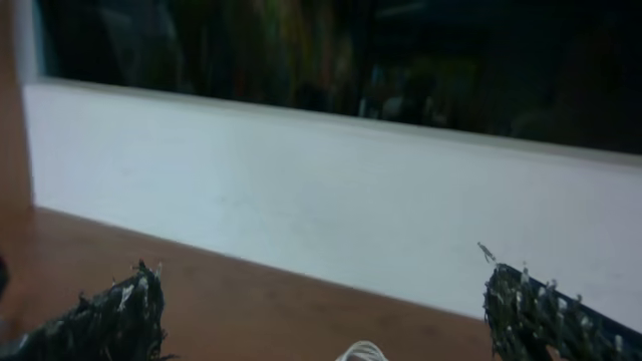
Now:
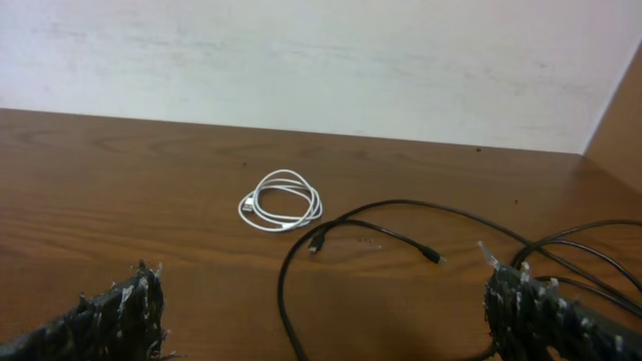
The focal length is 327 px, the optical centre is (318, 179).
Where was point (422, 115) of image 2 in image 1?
hidden
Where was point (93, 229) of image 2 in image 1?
out of view
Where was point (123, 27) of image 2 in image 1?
[265, 204]
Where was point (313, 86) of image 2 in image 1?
[395, 262]
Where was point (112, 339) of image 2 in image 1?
on the gripper
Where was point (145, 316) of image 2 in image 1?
on the gripper
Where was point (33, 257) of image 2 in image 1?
out of view
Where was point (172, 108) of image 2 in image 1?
[283, 261]
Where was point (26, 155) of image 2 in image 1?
[187, 291]
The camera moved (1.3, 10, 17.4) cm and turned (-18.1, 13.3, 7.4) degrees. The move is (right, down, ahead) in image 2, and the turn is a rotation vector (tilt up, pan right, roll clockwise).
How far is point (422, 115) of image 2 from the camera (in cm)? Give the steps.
In image 1: hidden, so can't triangulate
Estimated depth ≈ 60.6 cm
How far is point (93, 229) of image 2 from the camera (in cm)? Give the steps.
In image 1: out of view, so can't triangulate
Estimated depth ≈ 34.6 cm
